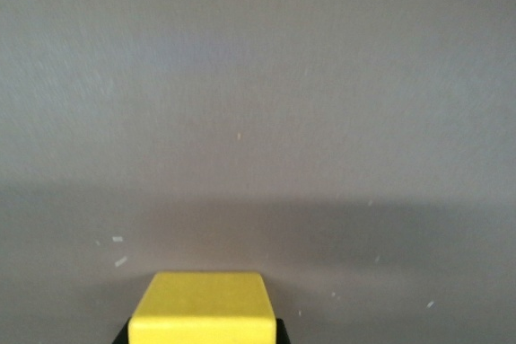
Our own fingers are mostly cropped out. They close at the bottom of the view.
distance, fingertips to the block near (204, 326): 51 mm
